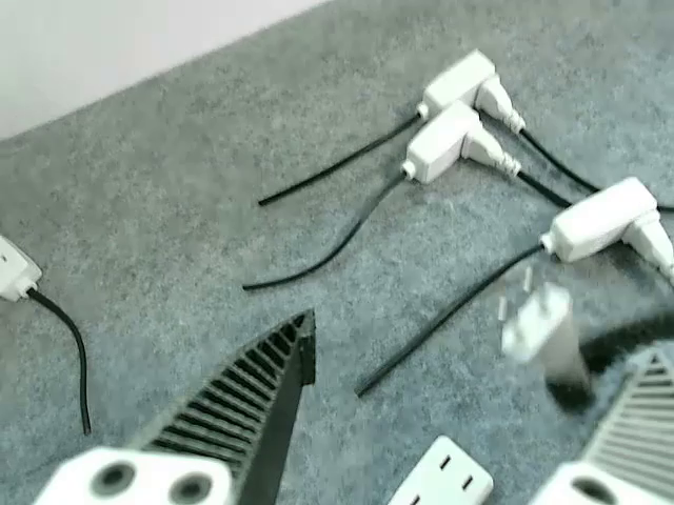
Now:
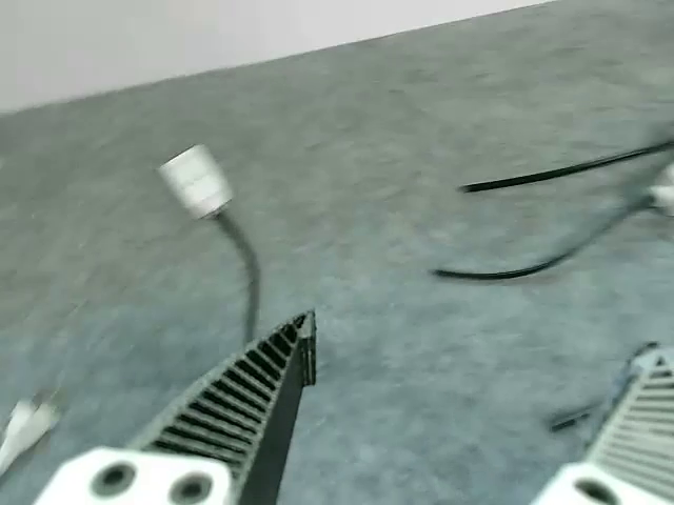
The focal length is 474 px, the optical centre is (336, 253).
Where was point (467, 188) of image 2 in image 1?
[262, 202]
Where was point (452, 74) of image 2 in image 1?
[232, 97]
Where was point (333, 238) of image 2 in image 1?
[150, 282]
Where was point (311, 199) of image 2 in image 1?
[123, 249]
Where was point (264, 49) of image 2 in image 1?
[51, 110]
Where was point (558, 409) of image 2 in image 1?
[361, 375]
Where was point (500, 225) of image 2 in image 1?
[294, 229]
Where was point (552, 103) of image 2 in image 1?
[320, 106]
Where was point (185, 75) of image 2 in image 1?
out of view
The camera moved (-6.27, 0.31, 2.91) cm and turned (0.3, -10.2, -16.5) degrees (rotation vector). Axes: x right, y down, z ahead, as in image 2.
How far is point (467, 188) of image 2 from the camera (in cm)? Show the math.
Same point in image 1: (262, 202)
Lens distortion: small
With the camera's turn undone = (262, 202) rotated by (-0.3, 10.2, 16.5) degrees = (363, 198)
Shift in x = 363 - 467 = -104 px
Pixels from centre = 363 - 336 = 27 px
Depth = (focal length * move right - pixels from centre * move ahead) / shift = (474 * (-6.27) - 27 * 2.91) / (-104) = (-2971.98 - 78.57) / (-104) = -3050.55 / (-104) = 29.3 cm
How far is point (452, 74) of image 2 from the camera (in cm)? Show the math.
Same point in image 1: (232, 97)
Lens distortion: small
With the camera's turn undone = (232, 97) rotated by (-0.3, 10.2, 16.5) degrees = (364, 91)
Shift in x = 364 - 452 = -88 px
Pixels from centre = 364 - 336 = 28 px
Depth = (focal length * move right - pixels from centre * move ahead) / shift = (474 * (-6.27) - 28 * 2.91) / (-88) = (-2971.98 - 81.48) / (-88) = -3053.46 / (-88) = 34.7 cm
